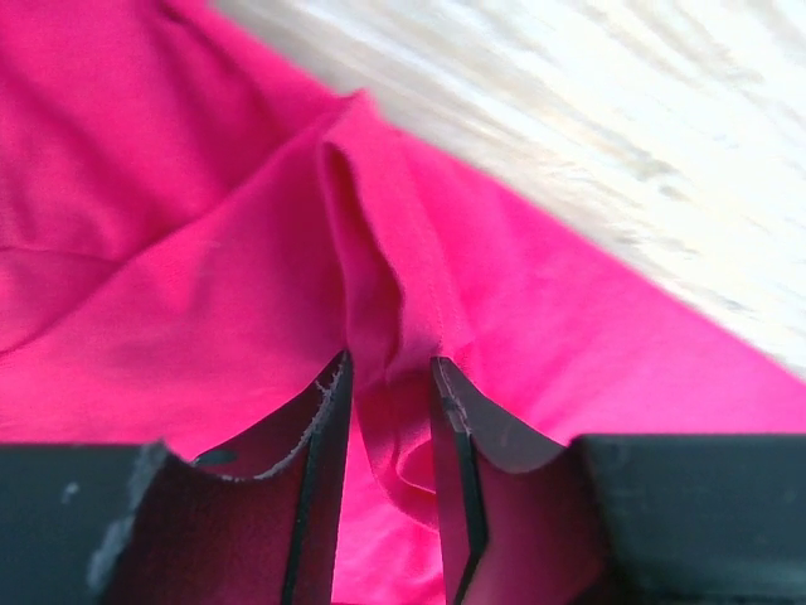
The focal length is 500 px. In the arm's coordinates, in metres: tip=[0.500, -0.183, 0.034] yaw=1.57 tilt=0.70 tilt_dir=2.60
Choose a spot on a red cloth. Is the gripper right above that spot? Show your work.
Red cloth: pixel (378, 290)
Spot straight below the gripper: (390, 363)
Error right in the picture ≈ -0.003 m
Error up in the picture ≈ 0.022 m
Picture right, in the arm's axes = (cos(yaw), sin(yaw)) = (cos(1.57), sin(1.57)) = (0.001, 1.000)
Picture up, in the arm's axes = (-sin(yaw), cos(yaw)) = (-1.000, 0.001)
Move = error right × picture right + error up × picture up = -0.003 × (0.001, 1.000) + 0.022 × (-1.000, 0.001) = (-0.022, -0.003) m
New position = tip + move = (0.500, -0.183) + (-0.022, -0.003) = (0.478, -0.186) m
Distance to move = √((-0.022)² + (-0.003)²) = 0.022 m
Lined up (within 0.02 m)? 0.022 ≥ 0.02, so no
